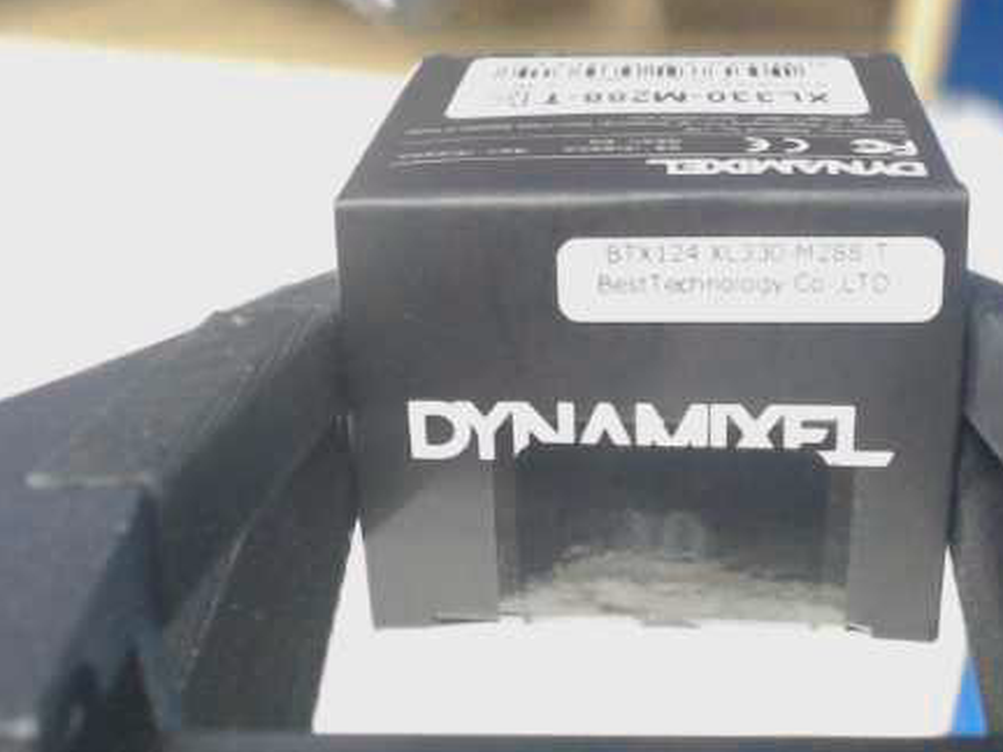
Width across the Dynamixel box at pixel column 653, row 284, please. I need it in metres. Format: JSON
Answer: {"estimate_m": 0.054}
Compute the depth of the Dynamixel box at pixel column 653, row 284 in camera coordinates. I need it in metres. Format: JSON
Answer: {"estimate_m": 0.130}
